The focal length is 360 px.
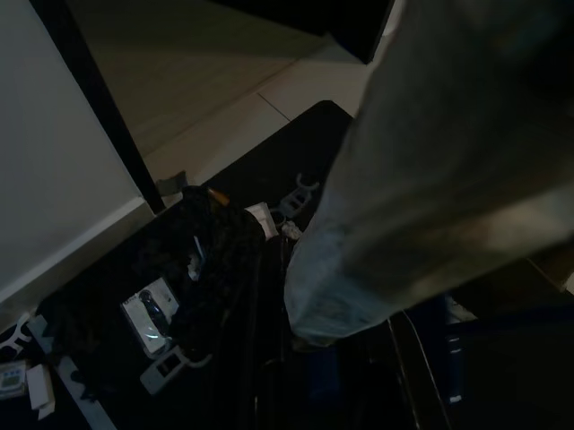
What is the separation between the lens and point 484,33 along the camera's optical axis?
0.048 metres

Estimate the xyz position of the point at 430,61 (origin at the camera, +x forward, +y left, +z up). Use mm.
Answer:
(37, -15, 16)

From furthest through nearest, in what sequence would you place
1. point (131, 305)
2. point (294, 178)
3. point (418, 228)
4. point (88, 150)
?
point (294, 178)
point (131, 305)
point (88, 150)
point (418, 228)

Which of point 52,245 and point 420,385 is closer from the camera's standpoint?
point 420,385

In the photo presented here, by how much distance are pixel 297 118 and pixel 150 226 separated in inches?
13.50

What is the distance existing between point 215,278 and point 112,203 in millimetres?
192

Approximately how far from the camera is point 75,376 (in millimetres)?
517

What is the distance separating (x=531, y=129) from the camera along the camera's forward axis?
0.035m

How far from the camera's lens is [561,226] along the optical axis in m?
0.042

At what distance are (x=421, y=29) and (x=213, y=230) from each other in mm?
491

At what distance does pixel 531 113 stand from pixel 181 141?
67.5 cm

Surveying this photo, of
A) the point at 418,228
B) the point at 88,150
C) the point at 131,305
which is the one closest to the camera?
the point at 418,228

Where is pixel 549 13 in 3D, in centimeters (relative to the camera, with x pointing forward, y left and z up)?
(4.6, -3.4, 2.7)

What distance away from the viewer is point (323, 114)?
0.717 metres

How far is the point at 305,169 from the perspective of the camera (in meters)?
0.660

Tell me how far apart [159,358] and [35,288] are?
0.703 feet

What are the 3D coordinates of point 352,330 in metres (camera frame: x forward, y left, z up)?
(0.066, -0.012, -0.021)

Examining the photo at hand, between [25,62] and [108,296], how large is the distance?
13.69 inches

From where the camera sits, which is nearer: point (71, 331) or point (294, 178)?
point (71, 331)

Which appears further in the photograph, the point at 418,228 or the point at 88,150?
the point at 88,150

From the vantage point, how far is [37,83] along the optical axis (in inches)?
14.18

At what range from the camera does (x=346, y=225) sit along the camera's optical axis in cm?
5.8

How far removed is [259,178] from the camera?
64.7 centimetres
